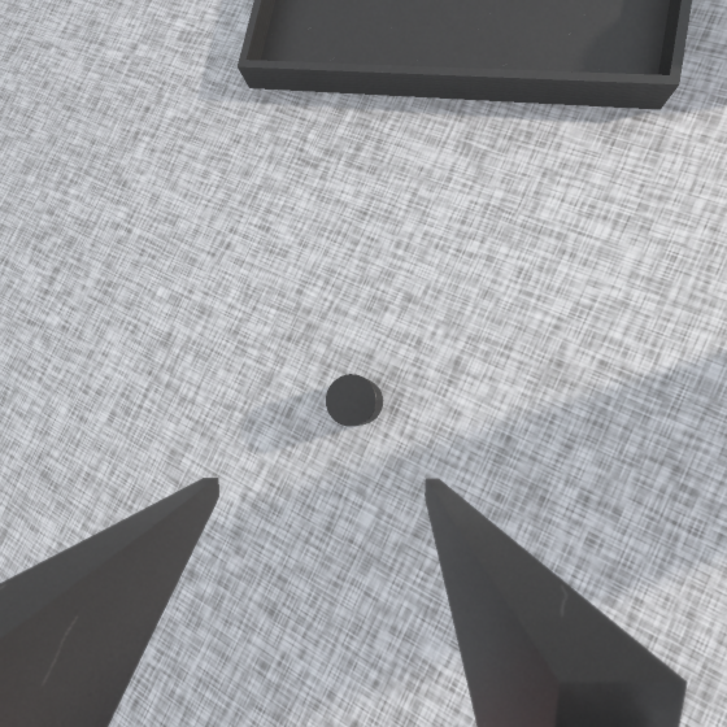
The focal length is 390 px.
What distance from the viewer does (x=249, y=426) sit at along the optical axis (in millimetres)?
245

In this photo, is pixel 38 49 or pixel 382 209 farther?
pixel 38 49

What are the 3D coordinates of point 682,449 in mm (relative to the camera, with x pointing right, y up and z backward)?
(166, -45, -202)

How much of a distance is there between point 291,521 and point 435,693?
11.9 centimetres

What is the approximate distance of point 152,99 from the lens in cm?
29.0

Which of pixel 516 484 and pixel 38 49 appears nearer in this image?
pixel 516 484

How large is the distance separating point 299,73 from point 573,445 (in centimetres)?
28.4

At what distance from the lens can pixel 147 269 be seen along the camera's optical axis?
0.273m

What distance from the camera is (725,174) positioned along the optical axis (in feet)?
0.702

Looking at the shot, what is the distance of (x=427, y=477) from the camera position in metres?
0.223

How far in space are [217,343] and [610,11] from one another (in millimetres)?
316

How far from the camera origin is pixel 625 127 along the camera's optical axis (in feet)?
0.743

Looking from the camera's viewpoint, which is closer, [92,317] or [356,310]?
[356,310]

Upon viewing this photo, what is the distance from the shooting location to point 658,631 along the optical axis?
0.637ft

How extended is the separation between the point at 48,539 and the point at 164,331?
0.522 ft

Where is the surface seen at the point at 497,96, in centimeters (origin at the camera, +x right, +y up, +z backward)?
(8.3, 16.4, -23.9)

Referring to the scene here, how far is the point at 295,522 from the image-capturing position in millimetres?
233
